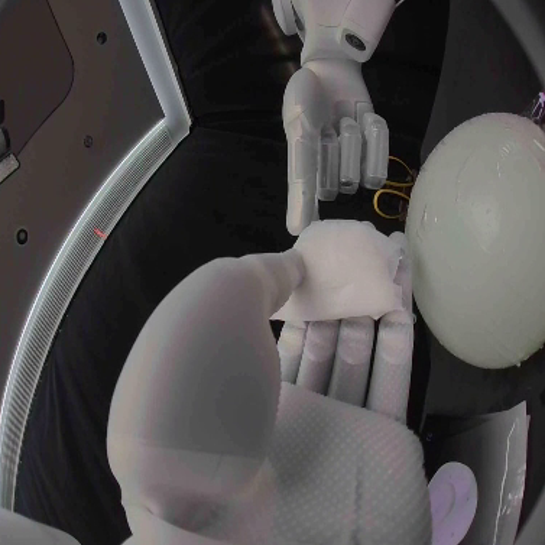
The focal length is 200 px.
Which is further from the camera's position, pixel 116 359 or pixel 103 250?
pixel 103 250

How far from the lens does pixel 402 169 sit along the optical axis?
0.310 m

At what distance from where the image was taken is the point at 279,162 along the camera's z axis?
1.036m

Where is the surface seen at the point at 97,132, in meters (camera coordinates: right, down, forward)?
(-1.063, -0.740, 0.805)

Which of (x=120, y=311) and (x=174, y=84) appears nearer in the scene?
(x=120, y=311)

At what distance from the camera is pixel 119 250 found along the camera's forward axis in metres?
1.010

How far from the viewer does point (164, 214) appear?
1050mm

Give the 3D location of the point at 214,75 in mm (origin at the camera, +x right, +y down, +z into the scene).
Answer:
(-367, -1103, 1077)

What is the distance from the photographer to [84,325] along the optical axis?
0.815 metres

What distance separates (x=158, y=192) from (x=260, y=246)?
865 mm

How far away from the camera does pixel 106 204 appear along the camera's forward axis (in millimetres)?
1012

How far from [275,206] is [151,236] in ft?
2.385

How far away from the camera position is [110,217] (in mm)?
1068

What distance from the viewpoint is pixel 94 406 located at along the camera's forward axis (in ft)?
1.992

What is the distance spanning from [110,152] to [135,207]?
364 millimetres

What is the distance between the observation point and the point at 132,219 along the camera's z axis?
1.110 meters

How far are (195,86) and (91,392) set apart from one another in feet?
5.749

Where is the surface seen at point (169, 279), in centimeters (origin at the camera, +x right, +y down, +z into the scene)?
(-48.7, 2.3, 85.0)

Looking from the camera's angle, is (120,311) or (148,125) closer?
(120,311)

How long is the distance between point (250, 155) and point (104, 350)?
1.204 meters

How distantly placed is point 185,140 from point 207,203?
76.3 centimetres
